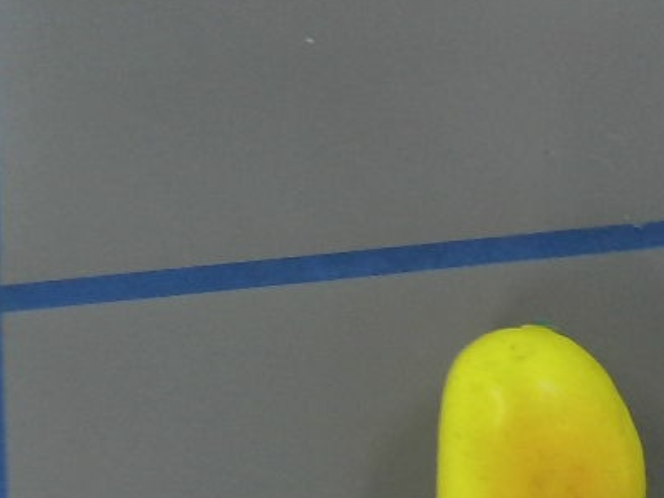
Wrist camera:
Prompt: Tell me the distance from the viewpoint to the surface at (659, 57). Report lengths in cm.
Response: 27.9 cm.

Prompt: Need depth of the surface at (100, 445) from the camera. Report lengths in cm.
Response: 28.5 cm.

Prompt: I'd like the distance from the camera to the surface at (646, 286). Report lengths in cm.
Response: 27.0 cm.

